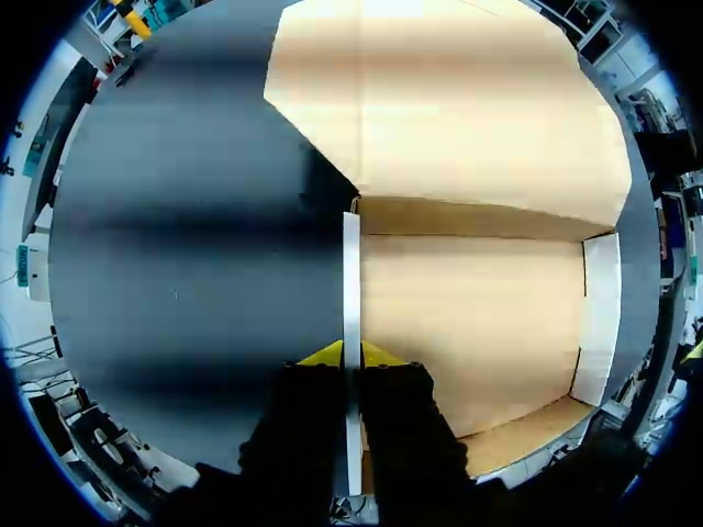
Query: how far is pixel (430, 224) from pixel (316, 137) in real life
I need it in cm. No need to be exact. Format: JSON
Result: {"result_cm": 8}
Query: distance camera pixel (441, 247)
I need it in cm. No need to be exact. Format: JSON
Result: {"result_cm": 11}
Query: Camera distance of pixel (187, 184) (cm)? No need to be exact. Format: JSON
Result: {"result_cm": 12}
Query: Pixel (441, 247) from pixel (187, 184), distance (cm)? No need to be exact. Format: JSON
Result: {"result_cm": 16}
